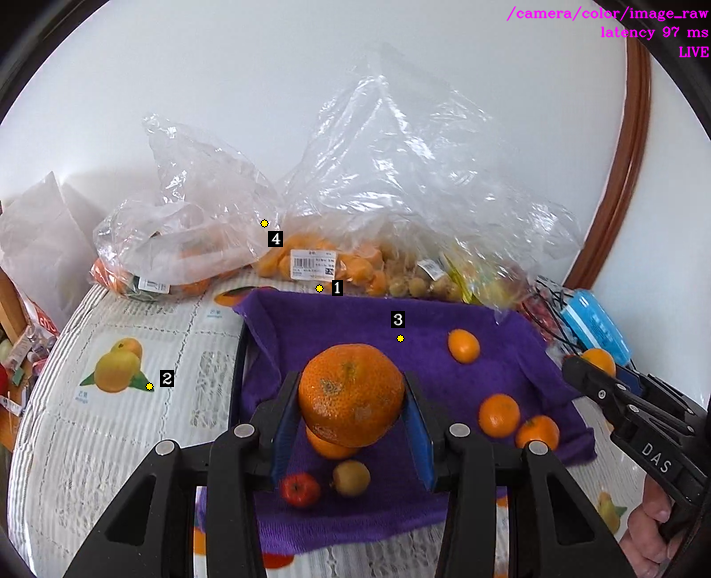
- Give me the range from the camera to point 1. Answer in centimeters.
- 32.7 cm
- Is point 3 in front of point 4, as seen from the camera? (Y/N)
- N
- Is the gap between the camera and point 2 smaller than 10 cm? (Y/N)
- N
